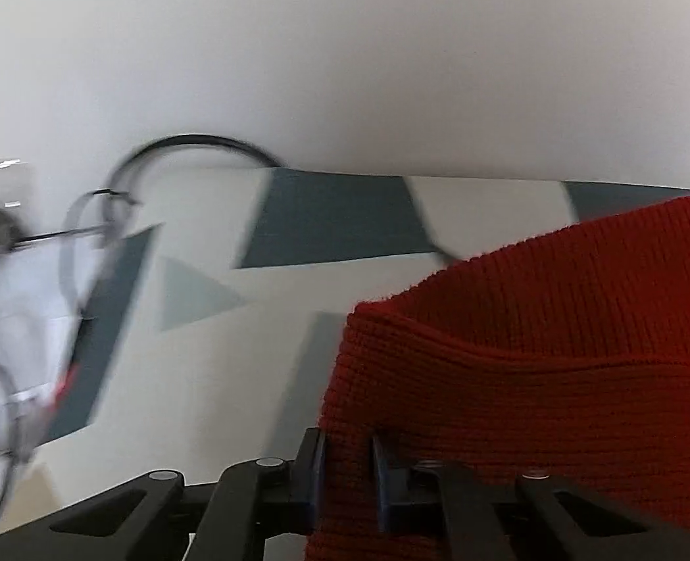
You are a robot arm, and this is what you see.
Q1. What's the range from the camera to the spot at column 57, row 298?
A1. 0.290 m

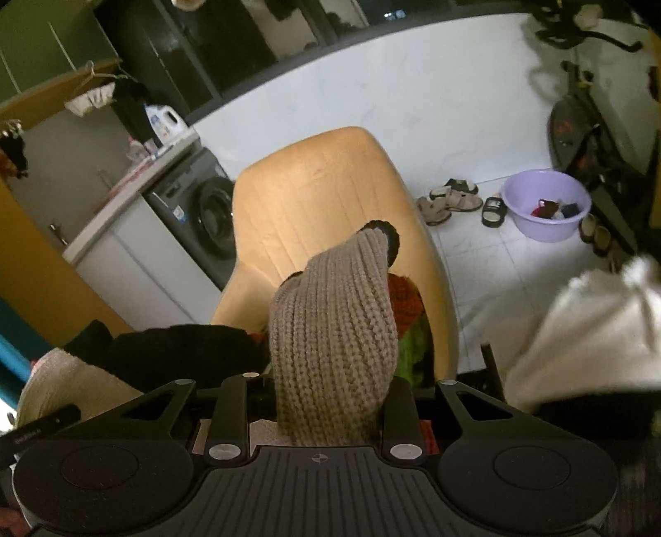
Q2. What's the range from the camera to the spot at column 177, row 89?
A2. 1.661 m

